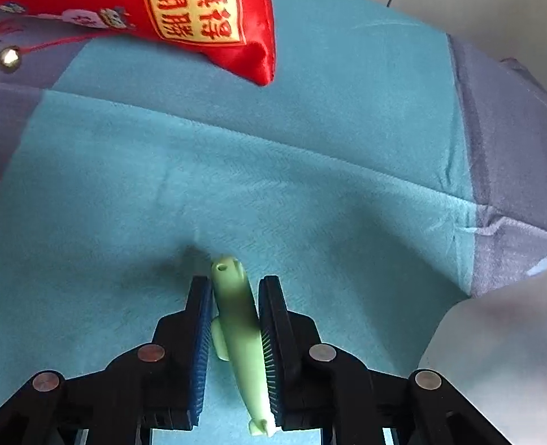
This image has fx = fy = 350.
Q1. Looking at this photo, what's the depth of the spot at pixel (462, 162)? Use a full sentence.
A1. The camera sees the spot at pixel (462, 162) at a depth of 18.9 centimetres.

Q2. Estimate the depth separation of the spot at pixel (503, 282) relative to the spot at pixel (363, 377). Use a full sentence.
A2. Along the viewing axis, the spot at pixel (503, 282) lies beyond the spot at pixel (363, 377) by 9.0 centimetres.

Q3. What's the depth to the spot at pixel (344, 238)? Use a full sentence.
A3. The estimated depth of the spot at pixel (344, 238) from the camera is 15.7 centimetres.

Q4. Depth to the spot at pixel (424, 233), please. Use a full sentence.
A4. The range from the camera to the spot at pixel (424, 233) is 16.5 centimetres.

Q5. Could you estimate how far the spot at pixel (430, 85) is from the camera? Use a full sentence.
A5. From where the picture was taken, the spot at pixel (430, 85) is about 21.0 centimetres away.

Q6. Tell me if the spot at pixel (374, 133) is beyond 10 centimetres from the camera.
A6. yep

